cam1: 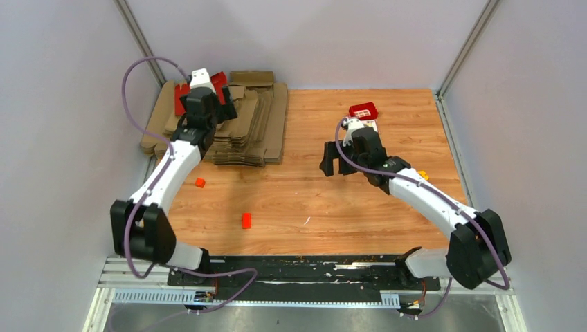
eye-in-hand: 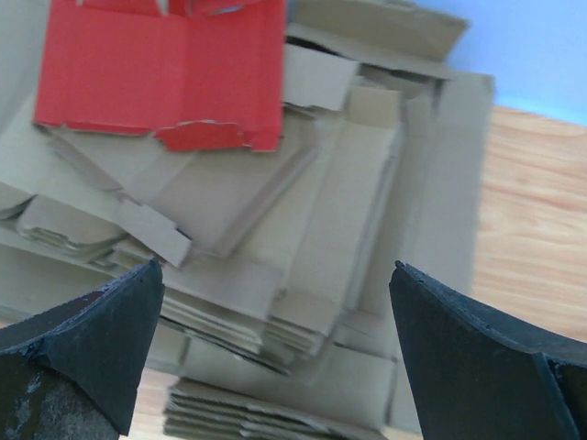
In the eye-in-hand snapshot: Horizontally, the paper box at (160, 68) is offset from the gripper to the left.
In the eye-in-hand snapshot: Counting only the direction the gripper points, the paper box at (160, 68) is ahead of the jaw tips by 0.270 m.
